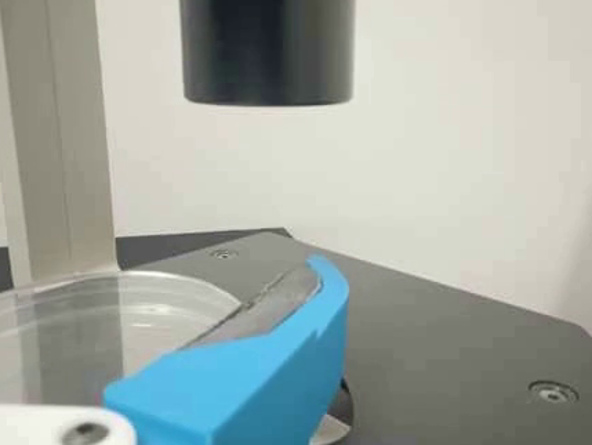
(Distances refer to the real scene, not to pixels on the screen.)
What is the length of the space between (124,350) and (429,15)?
0.46 metres

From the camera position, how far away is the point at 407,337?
7.24 inches

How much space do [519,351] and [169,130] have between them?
0.54 m

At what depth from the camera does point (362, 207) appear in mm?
622

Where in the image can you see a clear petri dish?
(55, 333)

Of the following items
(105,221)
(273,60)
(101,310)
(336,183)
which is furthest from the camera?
(336,183)

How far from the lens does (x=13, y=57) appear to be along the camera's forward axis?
0.746 ft

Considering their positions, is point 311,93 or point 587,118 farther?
point 587,118

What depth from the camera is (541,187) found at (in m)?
0.52

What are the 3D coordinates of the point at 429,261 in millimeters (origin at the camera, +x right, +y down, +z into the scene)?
(133, 39, 598)

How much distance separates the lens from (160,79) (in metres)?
0.65

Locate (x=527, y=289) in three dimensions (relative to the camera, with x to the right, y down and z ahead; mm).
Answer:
(211, 61, 550)

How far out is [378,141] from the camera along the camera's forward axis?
59.5 cm

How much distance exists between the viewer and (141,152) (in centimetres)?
67.7

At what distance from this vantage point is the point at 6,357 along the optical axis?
16.3cm

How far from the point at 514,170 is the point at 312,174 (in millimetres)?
203

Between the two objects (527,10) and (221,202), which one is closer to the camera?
(527,10)

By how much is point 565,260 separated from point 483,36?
0.21 m
